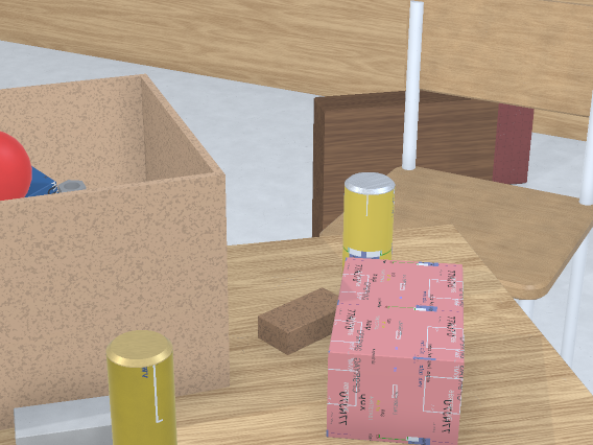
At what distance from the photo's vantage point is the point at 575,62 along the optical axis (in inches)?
86.91

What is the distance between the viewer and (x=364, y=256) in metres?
1.223

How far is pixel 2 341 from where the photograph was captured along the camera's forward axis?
0.997m

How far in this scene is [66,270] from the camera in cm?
99.0

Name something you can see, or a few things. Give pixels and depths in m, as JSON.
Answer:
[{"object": "box", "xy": [397, 353], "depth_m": 0.988}, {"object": "can", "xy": [368, 216], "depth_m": 1.203}, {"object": "block", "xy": [63, 428], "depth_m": 0.991}]

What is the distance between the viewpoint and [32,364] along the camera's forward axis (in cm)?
101.7

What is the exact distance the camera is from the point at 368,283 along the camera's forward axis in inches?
43.37

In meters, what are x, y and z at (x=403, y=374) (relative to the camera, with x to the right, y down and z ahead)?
(0.092, 0.130, 0.990)

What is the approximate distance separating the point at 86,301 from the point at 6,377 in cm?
9.8

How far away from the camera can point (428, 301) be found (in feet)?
3.514

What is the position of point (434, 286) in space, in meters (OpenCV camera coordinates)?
(0.131, 0.061, 1.097)

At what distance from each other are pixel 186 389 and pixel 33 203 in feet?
0.803

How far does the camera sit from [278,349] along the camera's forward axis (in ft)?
3.805

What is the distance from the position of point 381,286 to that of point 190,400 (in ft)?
0.688
